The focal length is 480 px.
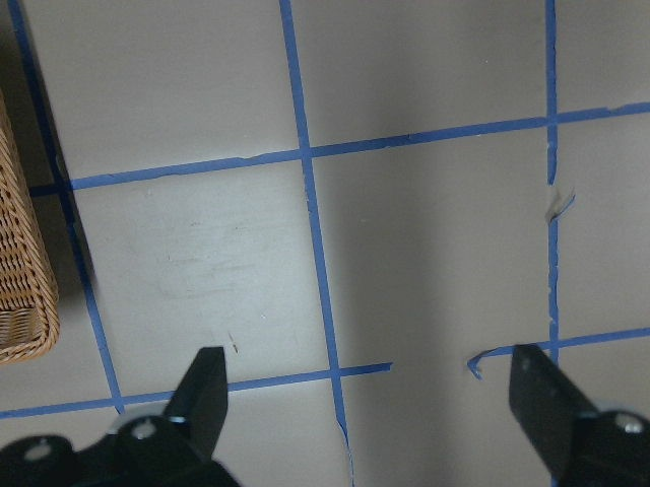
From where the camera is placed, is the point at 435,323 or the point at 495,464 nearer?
the point at 435,323

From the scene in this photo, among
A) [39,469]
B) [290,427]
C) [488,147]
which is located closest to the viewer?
[39,469]

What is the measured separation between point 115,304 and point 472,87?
0.411 meters

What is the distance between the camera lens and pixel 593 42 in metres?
0.434

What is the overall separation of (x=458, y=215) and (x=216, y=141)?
24.5cm

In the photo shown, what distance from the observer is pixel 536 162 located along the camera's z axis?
0.460 metres

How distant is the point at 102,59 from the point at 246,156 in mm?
153

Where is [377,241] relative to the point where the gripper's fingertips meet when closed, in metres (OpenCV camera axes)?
(0.033, -0.038, 0.316)

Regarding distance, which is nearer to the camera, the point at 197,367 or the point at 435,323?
the point at 197,367

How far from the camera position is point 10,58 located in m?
0.423

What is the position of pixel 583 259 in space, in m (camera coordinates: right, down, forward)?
(0.256, 0.018, 0.486)

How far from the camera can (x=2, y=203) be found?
1.344 ft

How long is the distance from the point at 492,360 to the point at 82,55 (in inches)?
19.74

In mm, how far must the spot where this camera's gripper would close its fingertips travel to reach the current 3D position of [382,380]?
375

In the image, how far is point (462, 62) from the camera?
0.436m

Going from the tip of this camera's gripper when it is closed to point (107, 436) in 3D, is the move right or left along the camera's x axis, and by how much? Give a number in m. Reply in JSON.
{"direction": "left", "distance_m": 0.058}

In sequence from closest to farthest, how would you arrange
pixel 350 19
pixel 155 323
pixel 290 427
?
pixel 350 19 → pixel 155 323 → pixel 290 427

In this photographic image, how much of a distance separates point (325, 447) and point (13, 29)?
20.25 inches

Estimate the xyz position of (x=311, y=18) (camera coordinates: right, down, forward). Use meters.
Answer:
(-0.020, -0.199, 0.423)

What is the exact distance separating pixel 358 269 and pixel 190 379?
0.366 metres

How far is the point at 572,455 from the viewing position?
0.099 m

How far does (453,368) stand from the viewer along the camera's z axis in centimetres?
51.3

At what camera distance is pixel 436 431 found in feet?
1.745

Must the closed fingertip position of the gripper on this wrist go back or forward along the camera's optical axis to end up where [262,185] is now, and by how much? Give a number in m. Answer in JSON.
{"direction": "forward", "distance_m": 0.299}

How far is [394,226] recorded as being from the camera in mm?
472

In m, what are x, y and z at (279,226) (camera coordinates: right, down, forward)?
(-0.053, -0.015, 0.469)

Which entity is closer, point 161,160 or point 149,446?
point 149,446
